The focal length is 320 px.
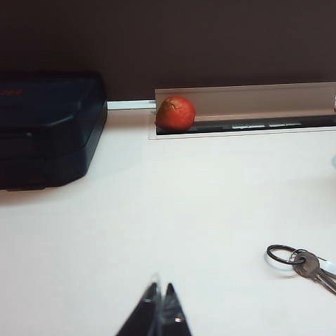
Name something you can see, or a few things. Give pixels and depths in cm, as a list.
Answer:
- white counter (171, 210): 38.3 cm
- dark box (28, 129): 39.6 cm

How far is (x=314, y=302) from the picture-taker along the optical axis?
0.26 meters

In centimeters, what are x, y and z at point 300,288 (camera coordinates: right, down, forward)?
(11.7, 10.7, 27.5)

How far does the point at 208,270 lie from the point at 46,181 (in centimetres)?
25.0

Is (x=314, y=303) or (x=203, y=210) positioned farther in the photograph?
(x=203, y=210)

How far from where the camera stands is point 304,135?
21.39 inches

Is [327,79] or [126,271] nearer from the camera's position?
[126,271]

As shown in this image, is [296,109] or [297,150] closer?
[297,150]

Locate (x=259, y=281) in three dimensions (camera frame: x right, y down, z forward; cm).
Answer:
(8.3, 10.4, 28.5)

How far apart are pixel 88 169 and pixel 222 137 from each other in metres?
0.23

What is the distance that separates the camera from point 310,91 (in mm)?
630

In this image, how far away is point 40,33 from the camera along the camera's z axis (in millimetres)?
592

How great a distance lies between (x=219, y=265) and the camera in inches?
11.96

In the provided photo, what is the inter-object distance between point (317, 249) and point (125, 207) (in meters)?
0.22

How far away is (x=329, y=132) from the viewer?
55.0 centimetres

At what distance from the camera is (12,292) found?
0.29 metres

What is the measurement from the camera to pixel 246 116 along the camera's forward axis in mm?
633

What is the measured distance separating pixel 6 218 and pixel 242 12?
510 millimetres
